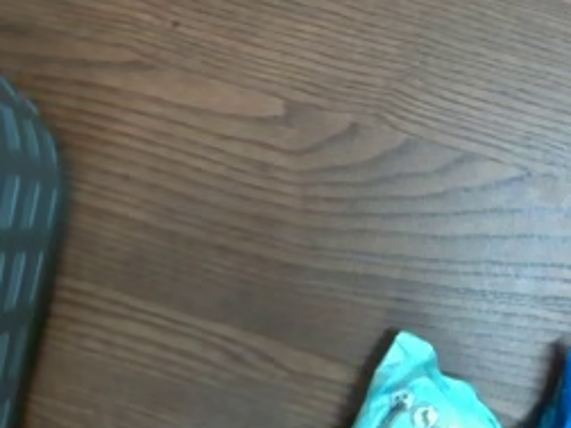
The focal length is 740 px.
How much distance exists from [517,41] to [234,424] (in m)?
0.25

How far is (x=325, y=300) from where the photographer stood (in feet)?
1.28

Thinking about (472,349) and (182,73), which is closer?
(472,349)

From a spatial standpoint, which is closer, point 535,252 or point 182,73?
point 535,252

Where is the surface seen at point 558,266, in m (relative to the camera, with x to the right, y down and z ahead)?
(0.144, 0.027, 0.374)

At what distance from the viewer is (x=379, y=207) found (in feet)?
1.27

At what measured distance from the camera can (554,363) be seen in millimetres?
372

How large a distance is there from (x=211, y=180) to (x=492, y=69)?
0.16 metres

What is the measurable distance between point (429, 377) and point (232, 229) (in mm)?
129

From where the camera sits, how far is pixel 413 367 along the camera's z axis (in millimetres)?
360

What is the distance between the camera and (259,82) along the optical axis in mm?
399

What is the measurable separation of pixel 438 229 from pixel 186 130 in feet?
0.47

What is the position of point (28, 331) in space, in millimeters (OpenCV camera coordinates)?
(-125, 58, 370)

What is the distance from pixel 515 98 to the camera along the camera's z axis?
0.38m

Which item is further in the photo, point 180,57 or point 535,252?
point 180,57

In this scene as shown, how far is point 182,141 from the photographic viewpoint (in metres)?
0.40

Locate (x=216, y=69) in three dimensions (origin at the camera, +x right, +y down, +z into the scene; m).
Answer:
(-0.036, -0.077, 0.402)

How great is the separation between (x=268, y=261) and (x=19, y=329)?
12.6 centimetres

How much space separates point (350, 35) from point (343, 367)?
0.18 meters

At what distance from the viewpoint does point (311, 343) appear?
0.39 meters

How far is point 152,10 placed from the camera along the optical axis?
1.337ft
